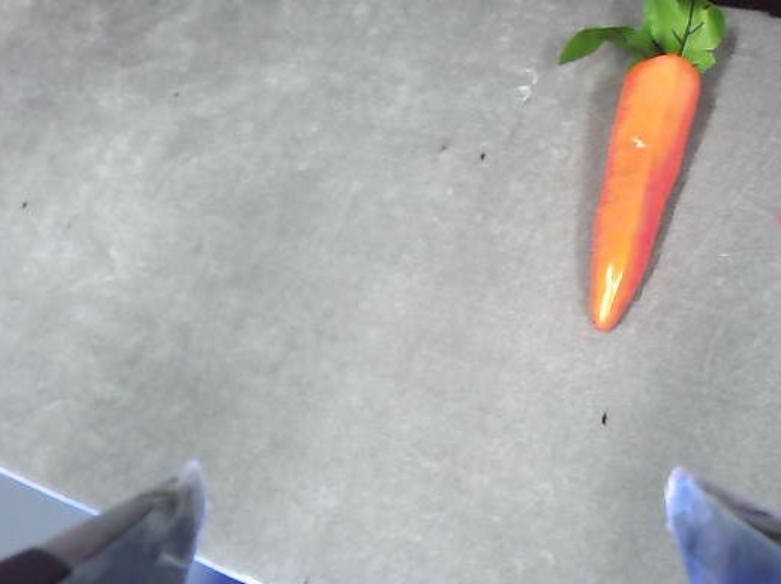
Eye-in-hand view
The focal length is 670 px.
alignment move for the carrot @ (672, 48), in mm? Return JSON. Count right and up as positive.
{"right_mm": 119, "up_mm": 94}

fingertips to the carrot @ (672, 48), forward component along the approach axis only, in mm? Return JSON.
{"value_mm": 268}

